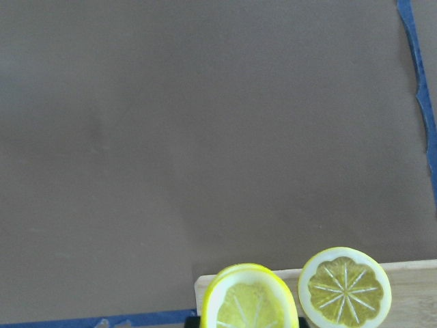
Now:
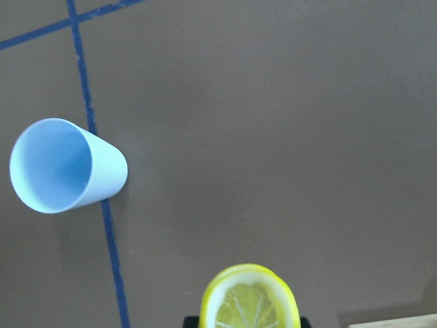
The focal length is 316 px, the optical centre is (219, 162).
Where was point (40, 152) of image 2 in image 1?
out of view
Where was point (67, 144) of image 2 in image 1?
out of view
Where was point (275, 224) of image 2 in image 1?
[138, 159]
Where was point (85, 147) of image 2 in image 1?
out of view
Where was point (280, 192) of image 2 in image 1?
[147, 123]
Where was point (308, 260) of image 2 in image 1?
[169, 201]
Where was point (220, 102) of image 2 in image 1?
[94, 18]
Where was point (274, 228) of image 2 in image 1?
[136, 163]
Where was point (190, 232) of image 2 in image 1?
[47, 163]
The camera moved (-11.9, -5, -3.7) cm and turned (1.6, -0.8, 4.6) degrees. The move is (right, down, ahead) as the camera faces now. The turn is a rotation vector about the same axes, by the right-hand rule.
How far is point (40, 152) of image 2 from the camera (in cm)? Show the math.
Same point in image 1: out of view, so can't triangulate
Depth: about 28.6 cm
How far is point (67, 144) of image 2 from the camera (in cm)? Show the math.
Same point in image 1: out of view, so can't triangulate
Depth: about 30.5 cm
